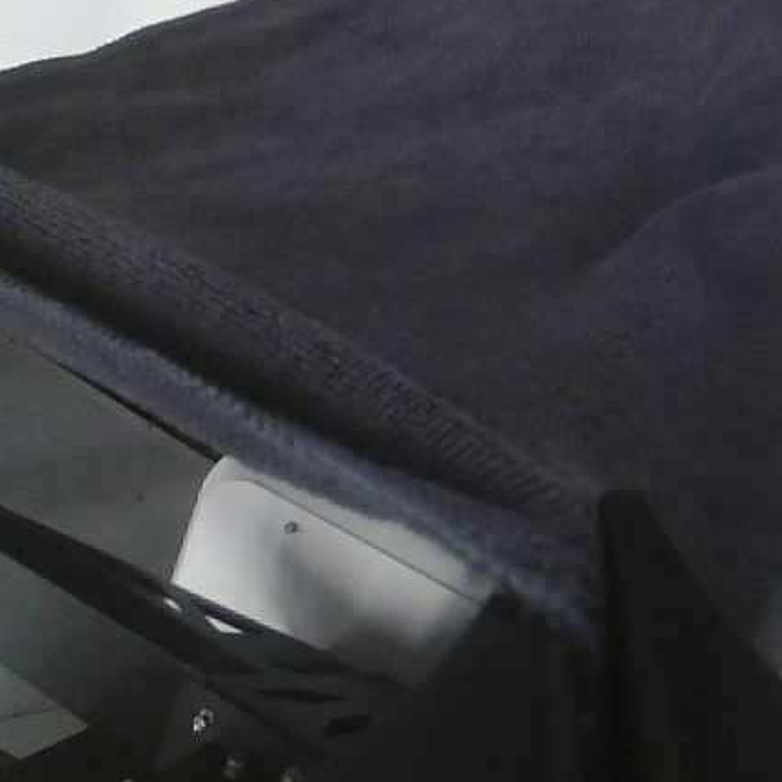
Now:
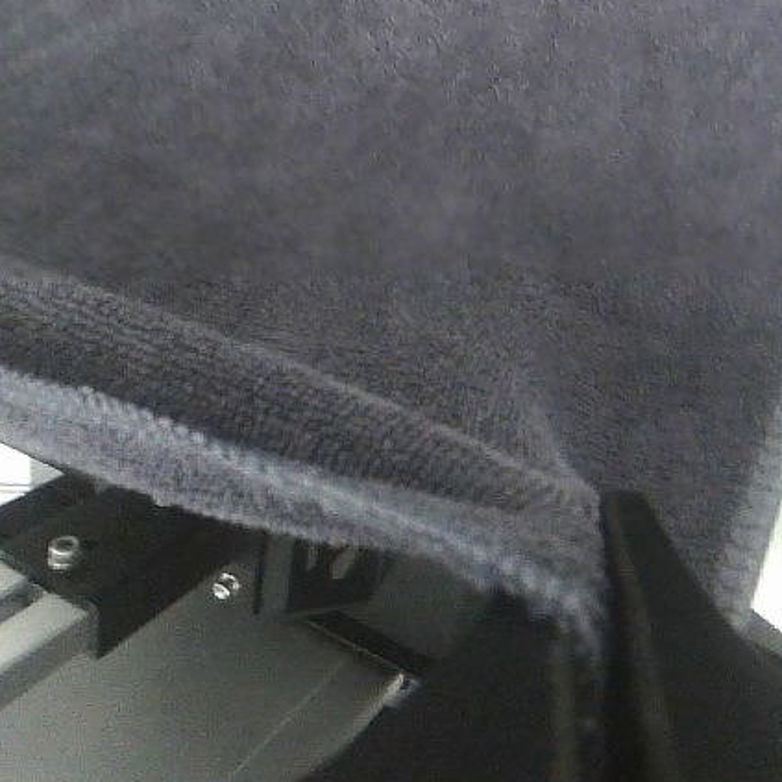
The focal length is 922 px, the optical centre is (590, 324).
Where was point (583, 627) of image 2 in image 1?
on the gripper
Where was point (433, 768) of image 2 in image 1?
on the gripper
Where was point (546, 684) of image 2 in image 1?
on the gripper
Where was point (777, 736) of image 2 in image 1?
on the gripper
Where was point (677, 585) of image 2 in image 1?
on the gripper
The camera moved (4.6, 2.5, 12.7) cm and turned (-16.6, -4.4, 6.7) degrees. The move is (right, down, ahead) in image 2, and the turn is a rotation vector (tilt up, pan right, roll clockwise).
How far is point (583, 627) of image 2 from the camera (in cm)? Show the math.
Match in image 1: it moves with the camera, so can't triangulate
Estimated depth: about 8.6 cm
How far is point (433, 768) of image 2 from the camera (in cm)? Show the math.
Match in image 1: it moves with the camera, so can't triangulate
Estimated depth: about 6.3 cm
